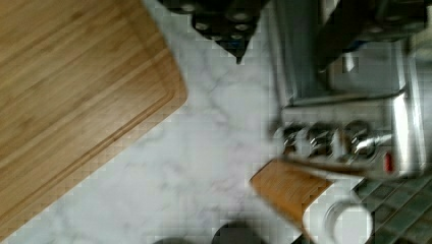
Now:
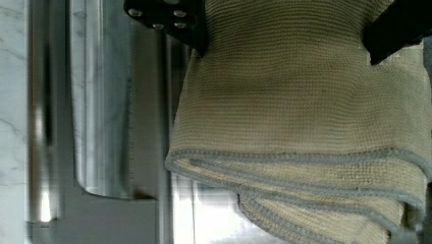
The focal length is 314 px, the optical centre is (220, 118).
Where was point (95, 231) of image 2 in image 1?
[367, 76]
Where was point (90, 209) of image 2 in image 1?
[363, 65]
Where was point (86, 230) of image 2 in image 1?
[364, 75]
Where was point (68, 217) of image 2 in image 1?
[356, 68]
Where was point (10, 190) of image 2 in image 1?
[225, 90]
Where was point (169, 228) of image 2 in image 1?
[395, 76]
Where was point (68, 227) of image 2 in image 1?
[357, 73]
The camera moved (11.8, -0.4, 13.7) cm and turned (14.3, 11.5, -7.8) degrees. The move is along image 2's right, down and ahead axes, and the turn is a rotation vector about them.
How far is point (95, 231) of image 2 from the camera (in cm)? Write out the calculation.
Same point in image 1: (367, 76)
Lens distortion: small
With the camera's turn undone = (367, 76) rotated by (-14.3, -11.5, 7.8) degrees = (295, 170)
Parallax in x = 295 - 95 = 200 px
Pixels from centre = 295 - 220 = 75 px
Depth = (focal length · move right - pixels from centre · move ahead) / parallax = (314 · 11.8 - 75 · 13.7) / 200 = (3705.2 - 1027.5) / 200 = 2677.7 / 200 = 13.4 cm
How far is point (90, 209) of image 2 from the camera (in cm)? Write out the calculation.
Same point in image 1: (363, 65)
Lens distortion: small
With the camera's turn undone = (363, 65) rotated by (-14.3, -11.5, 7.8) degrees = (292, 159)
Parallax in x = 292 - 90 = 202 px
Pixels from centre = 292 - 220 = 72 px
Depth = (focal length · move right - pixels from centre · move ahead) / parallax = (314 · 11.8 - 72 · 13.7) / 202 = (3705.2 - 986.4) / 202 = 2718.8 / 202 = 13.5 cm
